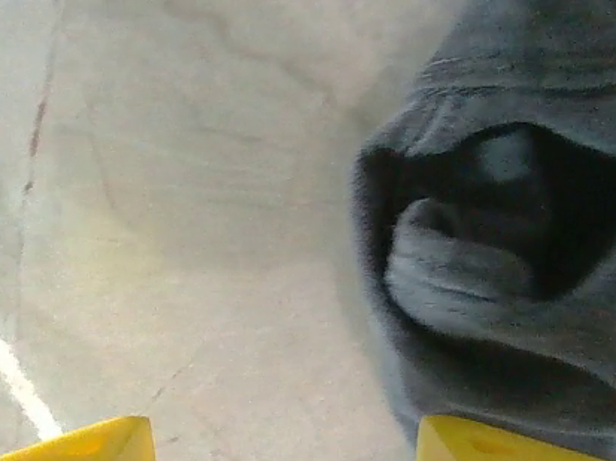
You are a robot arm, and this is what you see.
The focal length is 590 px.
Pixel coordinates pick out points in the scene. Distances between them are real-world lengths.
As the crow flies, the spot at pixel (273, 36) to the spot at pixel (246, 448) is 9.4 cm.
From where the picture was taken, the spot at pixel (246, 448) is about 14.0 cm away.
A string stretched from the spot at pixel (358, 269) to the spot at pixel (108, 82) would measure 6.3 cm.
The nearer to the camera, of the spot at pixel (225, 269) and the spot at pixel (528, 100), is the spot at pixel (528, 100).
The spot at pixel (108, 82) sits 10.4 cm from the camera.
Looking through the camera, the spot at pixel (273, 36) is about 10.6 cm away.
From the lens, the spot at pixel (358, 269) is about 12.8 cm away.
